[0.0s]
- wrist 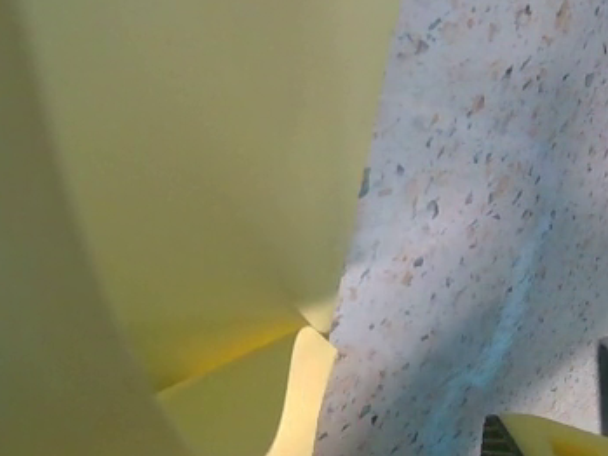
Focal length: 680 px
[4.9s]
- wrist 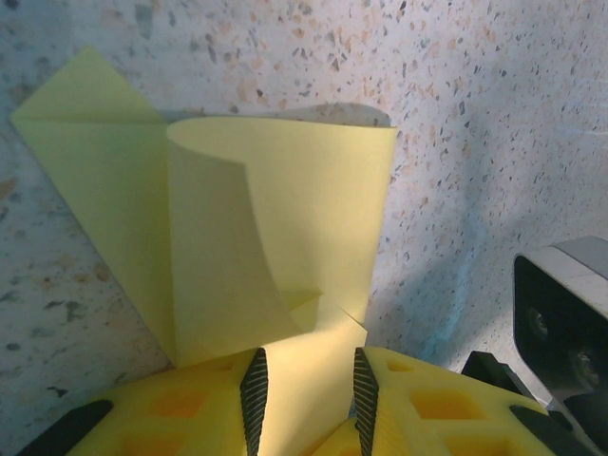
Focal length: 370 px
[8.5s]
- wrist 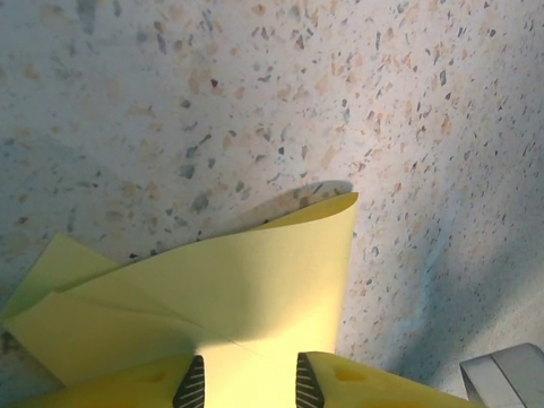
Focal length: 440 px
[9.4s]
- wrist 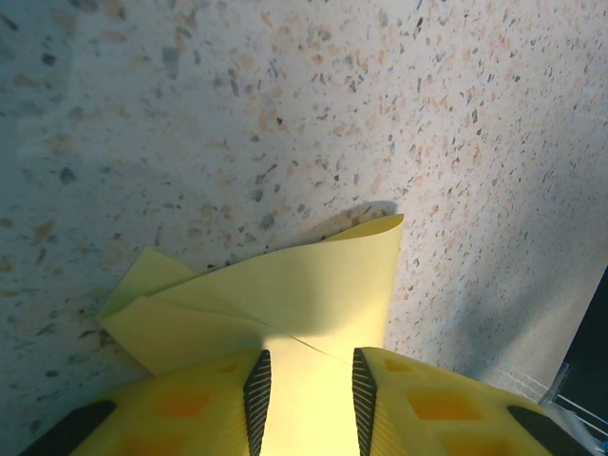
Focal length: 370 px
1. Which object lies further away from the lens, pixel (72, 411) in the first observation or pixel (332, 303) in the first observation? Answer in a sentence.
Between pixel (332, 303) in the first observation and pixel (72, 411) in the first observation, the one that lies farther from the camera is pixel (332, 303) in the first observation.
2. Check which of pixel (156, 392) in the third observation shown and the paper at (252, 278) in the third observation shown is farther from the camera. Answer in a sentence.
Between pixel (156, 392) in the third observation shown and the paper at (252, 278) in the third observation shown, the greater distance from the camera belongs to the paper at (252, 278) in the third observation shown.
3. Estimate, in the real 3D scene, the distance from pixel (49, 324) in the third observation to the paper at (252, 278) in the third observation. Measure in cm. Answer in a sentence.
A straight line from pixel (49, 324) in the third observation to the paper at (252, 278) in the third observation would be 4.1 cm long.
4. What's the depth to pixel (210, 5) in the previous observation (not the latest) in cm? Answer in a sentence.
Pixel (210, 5) in the previous observation (not the latest) has a depth from the camera of 6.7 cm.
